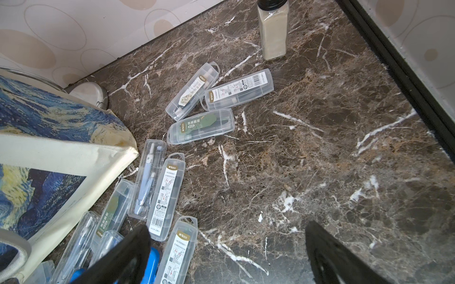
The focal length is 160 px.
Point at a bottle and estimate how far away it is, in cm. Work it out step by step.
Pixel: (273, 31)
Opposite edges: (259, 30), (287, 30)
Apparent size = 287 - 259 = 28 px
Real size ≈ 4.3 cm
Distance = focal length × real size / apparent size = 160 × 4.3 / 28 = 24.6 cm
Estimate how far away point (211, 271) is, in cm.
24.5
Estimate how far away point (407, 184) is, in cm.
20.6
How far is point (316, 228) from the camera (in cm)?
8.4
